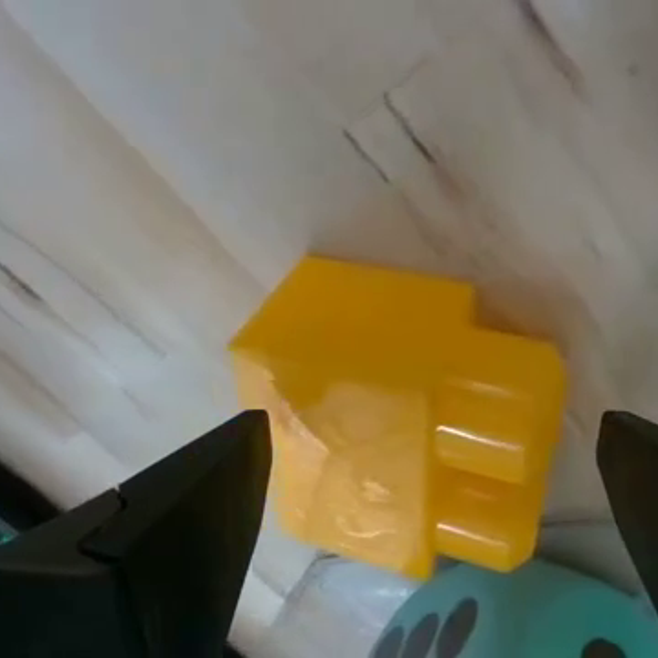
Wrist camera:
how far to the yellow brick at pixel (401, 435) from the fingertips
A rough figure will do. 1 cm.
